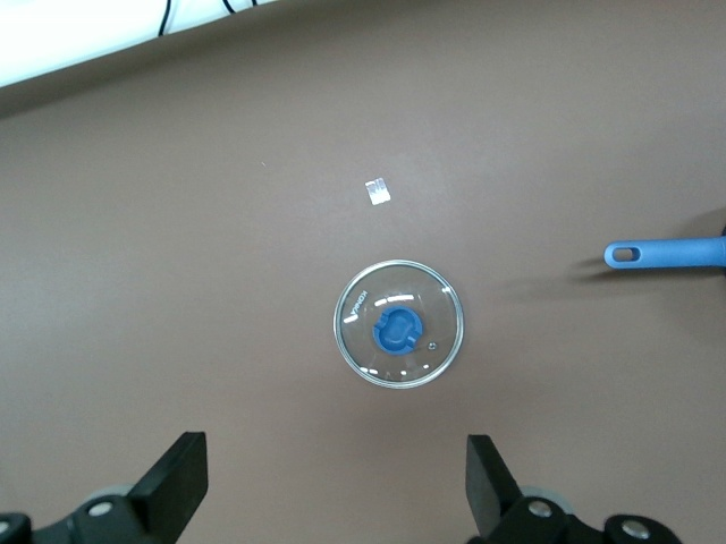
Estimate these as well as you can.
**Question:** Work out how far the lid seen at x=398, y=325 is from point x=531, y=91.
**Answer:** roughly 13.5in

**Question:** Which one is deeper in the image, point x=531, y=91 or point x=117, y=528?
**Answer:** Point x=531, y=91 is further.

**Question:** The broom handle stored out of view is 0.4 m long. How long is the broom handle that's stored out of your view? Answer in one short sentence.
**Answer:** The broom handle is 0.4 m long.

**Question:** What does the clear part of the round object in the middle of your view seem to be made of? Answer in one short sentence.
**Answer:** It seems to be made of glass.

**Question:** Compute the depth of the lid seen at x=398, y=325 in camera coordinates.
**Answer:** Somewhere near 21.8in.

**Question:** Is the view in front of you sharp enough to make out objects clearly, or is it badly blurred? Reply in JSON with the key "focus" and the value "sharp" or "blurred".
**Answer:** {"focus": "sharp"}

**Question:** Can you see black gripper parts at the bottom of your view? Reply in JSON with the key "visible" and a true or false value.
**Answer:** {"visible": true}

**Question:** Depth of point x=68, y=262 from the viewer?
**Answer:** The depth is 24.9in.

